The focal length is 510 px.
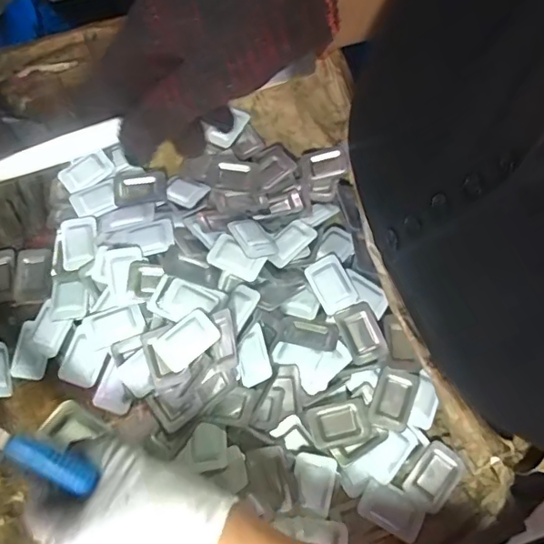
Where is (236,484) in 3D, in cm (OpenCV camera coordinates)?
(-2.3, 13.6, 32.5)

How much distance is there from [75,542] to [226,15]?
0.28m

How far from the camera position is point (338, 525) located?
32.1 cm

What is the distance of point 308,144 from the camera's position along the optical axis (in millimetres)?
426

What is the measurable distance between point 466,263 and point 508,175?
5.0cm

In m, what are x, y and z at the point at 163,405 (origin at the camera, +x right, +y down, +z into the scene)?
(-0.074, 0.092, 0.350)

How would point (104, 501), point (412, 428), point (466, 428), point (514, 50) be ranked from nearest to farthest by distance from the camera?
point (514, 50) → point (104, 501) → point (466, 428) → point (412, 428)

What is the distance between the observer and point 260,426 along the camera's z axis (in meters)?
0.34

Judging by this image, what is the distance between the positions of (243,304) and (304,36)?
17.4cm

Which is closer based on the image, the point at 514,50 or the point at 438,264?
the point at 514,50

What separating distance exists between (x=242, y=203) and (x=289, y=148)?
0.07 meters

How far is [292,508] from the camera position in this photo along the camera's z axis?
0.32m

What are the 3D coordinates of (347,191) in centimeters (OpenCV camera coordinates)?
(6.0, -6.3, 40.1)

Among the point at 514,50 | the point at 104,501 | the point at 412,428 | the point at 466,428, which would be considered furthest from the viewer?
the point at 412,428

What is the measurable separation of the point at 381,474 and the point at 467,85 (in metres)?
0.24

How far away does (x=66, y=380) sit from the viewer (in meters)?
0.35

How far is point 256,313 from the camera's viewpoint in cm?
34.9

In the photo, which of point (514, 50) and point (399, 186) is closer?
point (514, 50)

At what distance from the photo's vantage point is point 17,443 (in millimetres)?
266

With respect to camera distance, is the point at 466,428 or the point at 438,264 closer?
the point at 438,264

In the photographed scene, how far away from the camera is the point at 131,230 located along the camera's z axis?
14.93 inches

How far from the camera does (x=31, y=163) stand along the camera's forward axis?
1.024 feet

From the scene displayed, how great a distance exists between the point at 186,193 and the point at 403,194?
17.9 centimetres
